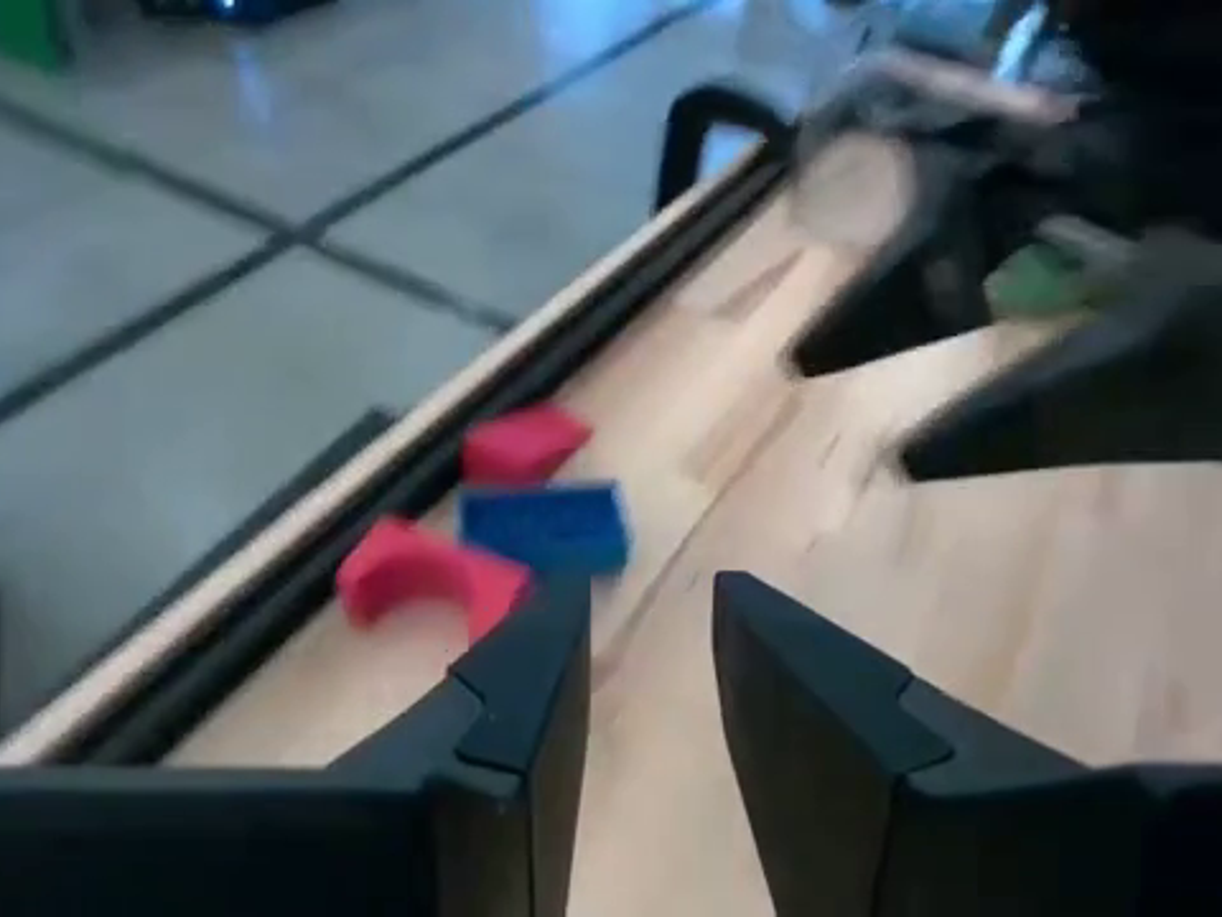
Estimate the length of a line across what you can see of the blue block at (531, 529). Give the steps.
Real span ≈ 6.3 cm
Opposite edges: (462, 529), (627, 529)
Span in pixels = 627 − 462 = 165 px
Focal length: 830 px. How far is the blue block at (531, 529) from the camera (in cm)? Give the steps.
Depth = focal length × real span ÷ span in pixels = 830 × 6.3 ÷ 165 = 31.7 cm
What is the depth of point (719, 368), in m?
0.422
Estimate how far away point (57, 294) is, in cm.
184.2
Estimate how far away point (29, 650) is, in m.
1.222
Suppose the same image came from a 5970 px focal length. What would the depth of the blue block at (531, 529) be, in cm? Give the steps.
Depth = focal length × real span ÷ span in pixels = 5970 × 6.3 ÷ 165 = 227.9 cm
